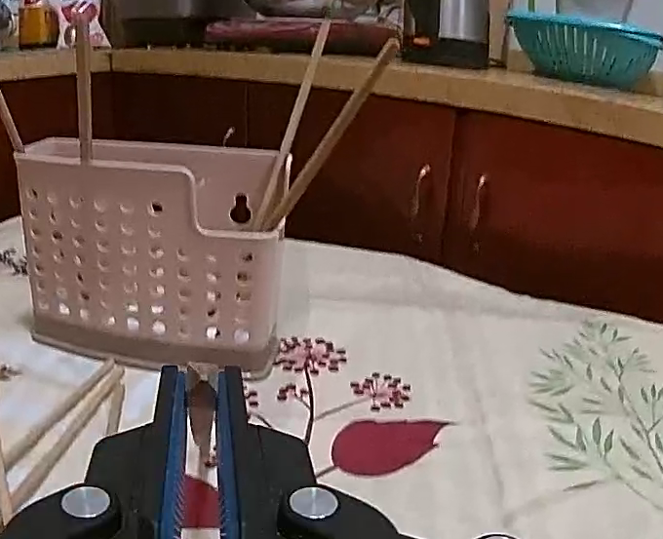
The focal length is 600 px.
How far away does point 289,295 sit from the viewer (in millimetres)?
555

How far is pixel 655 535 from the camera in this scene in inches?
11.26

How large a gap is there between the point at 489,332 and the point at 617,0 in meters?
0.76

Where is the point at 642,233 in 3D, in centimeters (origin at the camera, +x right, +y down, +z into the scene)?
(38.0, -3.7, 65.7)

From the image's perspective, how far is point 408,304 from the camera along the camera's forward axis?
547 mm

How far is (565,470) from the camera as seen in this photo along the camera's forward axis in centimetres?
34.2

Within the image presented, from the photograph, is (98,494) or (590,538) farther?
(590,538)

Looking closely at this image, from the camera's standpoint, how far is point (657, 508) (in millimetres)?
307

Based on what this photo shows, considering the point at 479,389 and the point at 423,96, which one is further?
the point at 423,96

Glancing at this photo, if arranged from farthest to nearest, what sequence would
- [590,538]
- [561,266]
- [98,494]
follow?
[561,266]
[590,538]
[98,494]

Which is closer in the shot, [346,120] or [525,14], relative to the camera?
[346,120]

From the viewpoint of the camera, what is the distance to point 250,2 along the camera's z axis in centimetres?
112.7

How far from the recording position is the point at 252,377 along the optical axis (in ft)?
1.34

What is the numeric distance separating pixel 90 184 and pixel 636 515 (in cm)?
39.8

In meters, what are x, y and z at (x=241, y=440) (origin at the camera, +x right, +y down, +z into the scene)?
(-0.014, 0.028, 0.096)

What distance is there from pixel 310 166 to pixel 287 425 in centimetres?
16.0

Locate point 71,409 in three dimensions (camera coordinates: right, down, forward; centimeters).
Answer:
(-16.1, 9.2, 34.8)

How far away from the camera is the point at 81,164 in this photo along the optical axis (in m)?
0.35

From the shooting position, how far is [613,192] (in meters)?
0.66

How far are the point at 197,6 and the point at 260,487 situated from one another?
1260 mm

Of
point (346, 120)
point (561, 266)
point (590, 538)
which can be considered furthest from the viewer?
point (561, 266)

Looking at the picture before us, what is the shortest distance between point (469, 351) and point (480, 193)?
340 mm

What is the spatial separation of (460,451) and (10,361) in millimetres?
317
